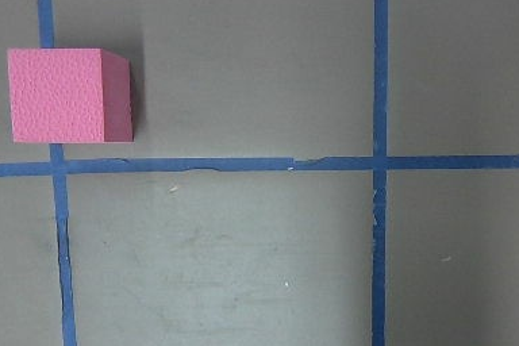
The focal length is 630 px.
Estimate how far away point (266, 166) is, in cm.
47.1
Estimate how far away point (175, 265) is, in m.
0.48
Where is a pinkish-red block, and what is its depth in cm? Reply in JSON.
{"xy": [68, 92], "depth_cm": 40.5}
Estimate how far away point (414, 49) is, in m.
0.46
